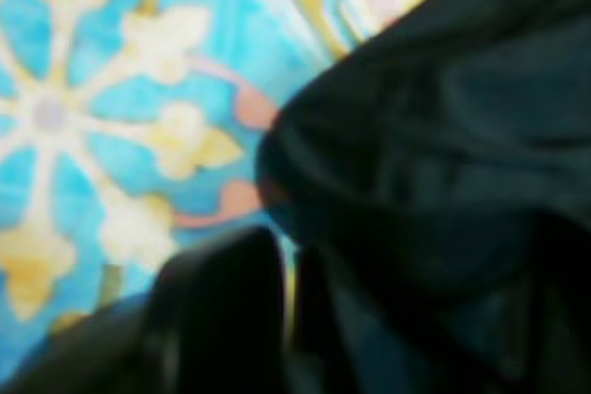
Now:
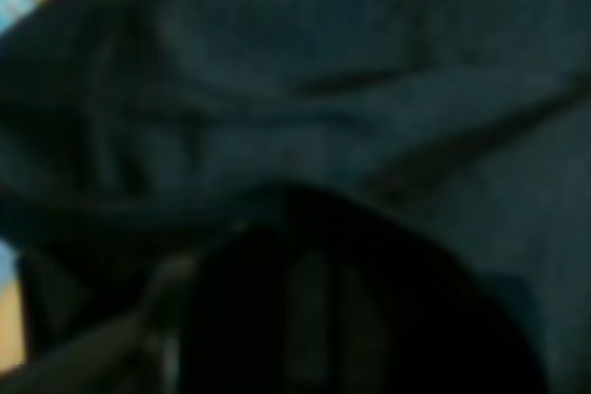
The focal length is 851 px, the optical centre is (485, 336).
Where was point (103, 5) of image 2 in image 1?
[395, 67]
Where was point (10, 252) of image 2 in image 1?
[293, 245]
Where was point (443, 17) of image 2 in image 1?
out of view
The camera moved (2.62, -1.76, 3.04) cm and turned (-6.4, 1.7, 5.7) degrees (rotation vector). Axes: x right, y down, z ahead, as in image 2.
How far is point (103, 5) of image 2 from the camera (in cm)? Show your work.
Match in image 1: (395, 67)
Lens distortion: small
Corrected for the turn = (395, 67) rotated by (6.4, -1.7, -5.7) degrees = (333, -31)
Parallax in x = 333 - 103 = 230 px
Pixels from centre = 333 - 485 = -152 px
Depth = (focal length × move right - pixels from centre × move ahead) / parallax = (851 × 2.62 - (-152) × 3.04) / 230 = (2229.62 - (-462.08)) / 230 = 2691.7 / 230 = 11.7 cm
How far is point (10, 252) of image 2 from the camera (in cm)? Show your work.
Match in image 1: (293, 245)
Lens distortion: small
Corrected for the turn = (293, 245) rotated by (6.4, -1.7, -5.7) degrees = (250, 168)
Parallax in x = 250 - 10 = 240 px
Pixels from centre = 250 - 485 = -235 px
Depth = (focal length × move right - pixels from centre × move ahead) / parallax = (851 × 2.62 - (-235) × 3.04) / 240 = (2229.62 - (-714.4)) / 240 = 2944.02 / 240 = 12.3 cm
